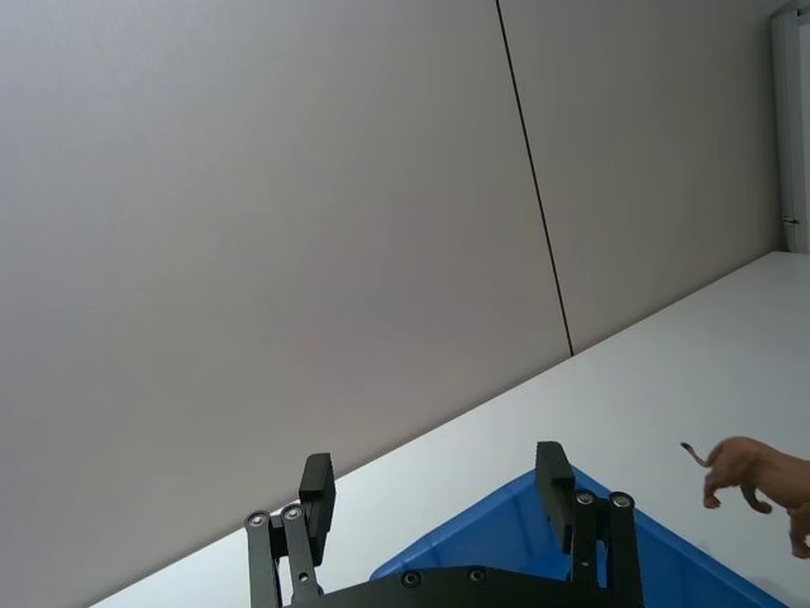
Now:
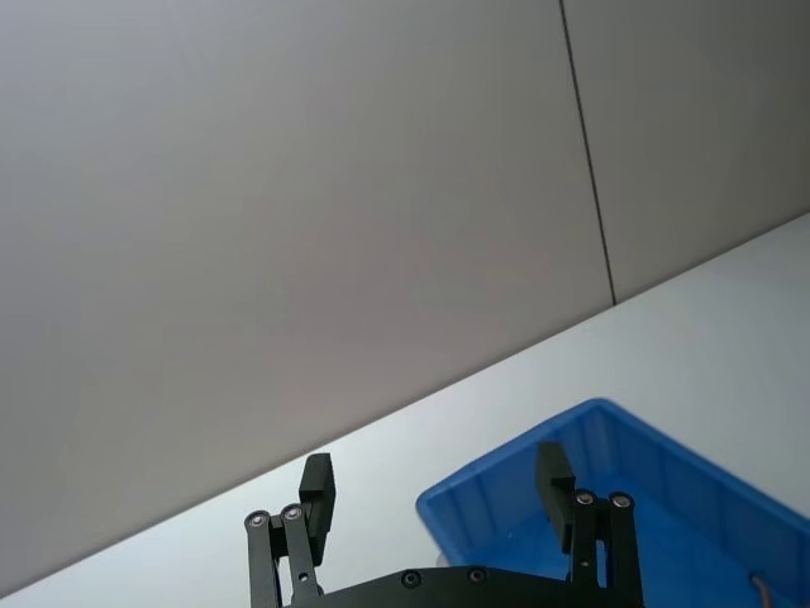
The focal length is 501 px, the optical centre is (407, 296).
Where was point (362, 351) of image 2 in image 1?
[316, 408]
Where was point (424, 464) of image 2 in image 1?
[379, 530]
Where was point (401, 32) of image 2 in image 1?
[358, 87]
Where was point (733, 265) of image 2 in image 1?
[683, 315]
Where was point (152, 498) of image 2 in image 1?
[77, 578]
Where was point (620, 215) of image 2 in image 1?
[575, 267]
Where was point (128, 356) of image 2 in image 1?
[57, 419]
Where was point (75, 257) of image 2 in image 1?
[0, 313]
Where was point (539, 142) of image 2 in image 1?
[495, 196]
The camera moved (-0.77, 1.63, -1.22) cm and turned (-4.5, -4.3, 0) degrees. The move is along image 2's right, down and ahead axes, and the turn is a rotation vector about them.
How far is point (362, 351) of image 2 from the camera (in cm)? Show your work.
Same point in image 1: (316, 408)
Lens distortion: small
Without the rotation = (316, 408) rotated by (4.5, 4.3, 0) degrees = (355, 366)
Parallax in y = 366 − 351 = 15 px
Pixels from centre = 366 − 296 = 70 px
Depth = (focal length × move down − pixels from centre × move ahead) ÷ parallax = (501 × 1.63 − 70 × (-1.22)) ÷ 15 = (816.63 − (-85.4)) ÷ 15 = 902.03 ÷ 15 = 60.1 cm
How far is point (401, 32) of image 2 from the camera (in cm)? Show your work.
Same point in image 1: (358, 87)
Lens distortion: small
Without the rotation = (358, 87) rotated by (4.5, 4.3, 0) degrees = (395, 40)
Parallax in y = 40 − 32 = 8 px, too small to triangulate
Depth ≈ 52.3 cm
